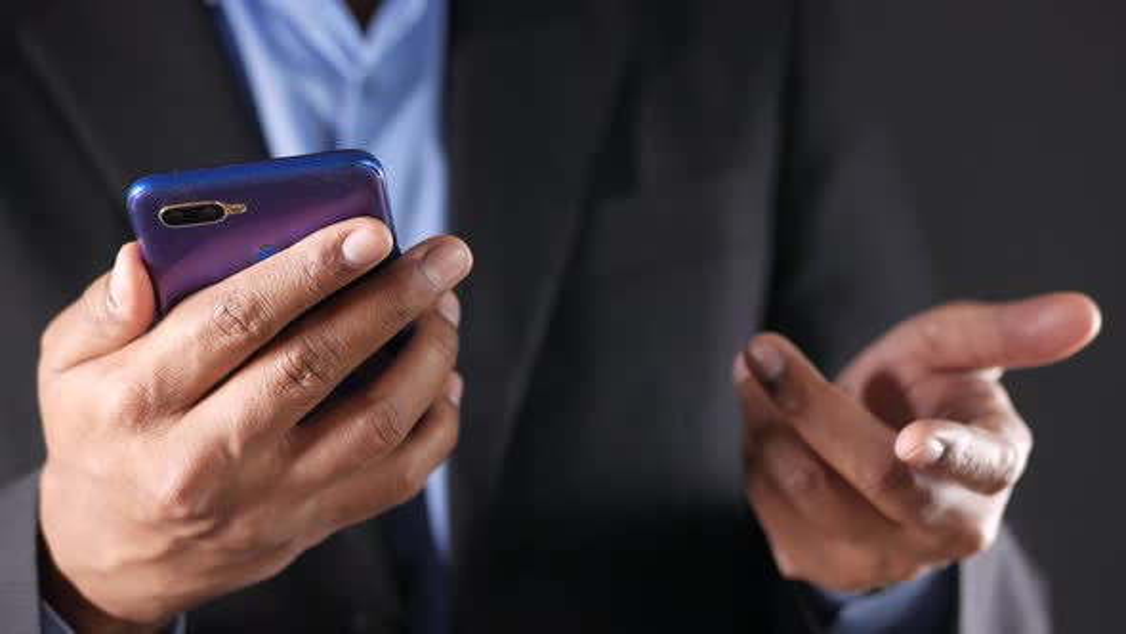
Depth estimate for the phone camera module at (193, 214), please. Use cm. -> 47.1 centimetres
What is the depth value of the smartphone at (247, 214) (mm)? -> 474 millimetres
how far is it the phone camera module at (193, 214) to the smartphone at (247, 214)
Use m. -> 0.015 metres
